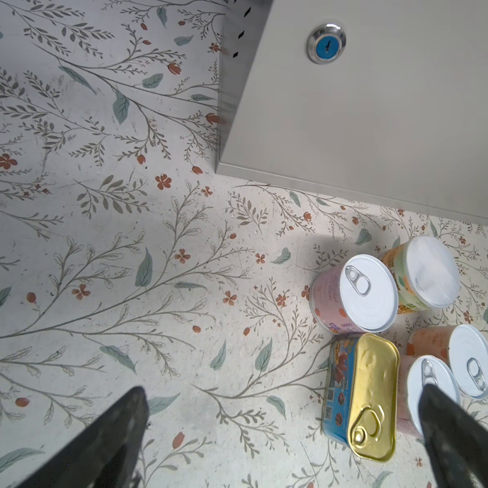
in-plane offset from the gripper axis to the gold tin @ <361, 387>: 7.7cm to the right, 14.1cm down
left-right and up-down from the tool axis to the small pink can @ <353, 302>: 7.3cm to the right, 8.2cm down
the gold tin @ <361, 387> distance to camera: 25.9cm
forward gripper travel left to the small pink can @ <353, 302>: 15.6cm
